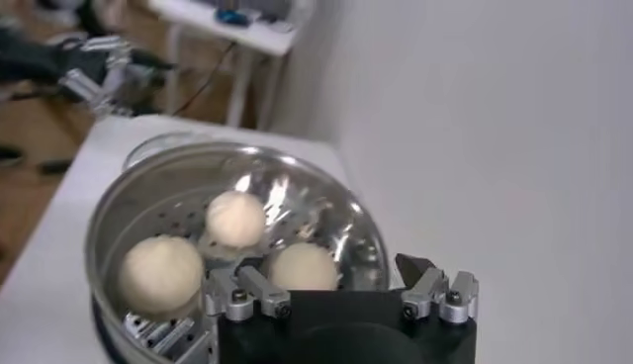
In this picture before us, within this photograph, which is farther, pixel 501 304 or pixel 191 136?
pixel 191 136

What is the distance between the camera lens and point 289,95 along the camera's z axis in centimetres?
151.2

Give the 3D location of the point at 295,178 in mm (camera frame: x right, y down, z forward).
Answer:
(-35, -7, 457)

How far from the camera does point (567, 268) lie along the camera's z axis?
14.04 inches

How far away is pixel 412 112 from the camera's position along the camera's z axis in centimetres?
64.5

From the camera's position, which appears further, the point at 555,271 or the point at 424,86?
the point at 424,86

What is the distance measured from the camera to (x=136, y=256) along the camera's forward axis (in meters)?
0.301

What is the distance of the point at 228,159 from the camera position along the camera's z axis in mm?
440

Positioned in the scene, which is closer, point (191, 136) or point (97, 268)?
point (97, 268)

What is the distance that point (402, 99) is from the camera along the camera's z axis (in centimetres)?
68.3

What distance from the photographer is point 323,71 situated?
1126 millimetres

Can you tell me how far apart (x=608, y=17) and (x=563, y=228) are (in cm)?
23.2

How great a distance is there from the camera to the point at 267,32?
106.5 centimetres

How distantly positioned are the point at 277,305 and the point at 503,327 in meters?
0.402

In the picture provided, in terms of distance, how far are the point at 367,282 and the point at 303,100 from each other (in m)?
1.067

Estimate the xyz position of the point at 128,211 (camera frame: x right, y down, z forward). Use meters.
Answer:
(-0.212, 0.031, 0.354)

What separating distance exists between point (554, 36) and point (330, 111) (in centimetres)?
69.2
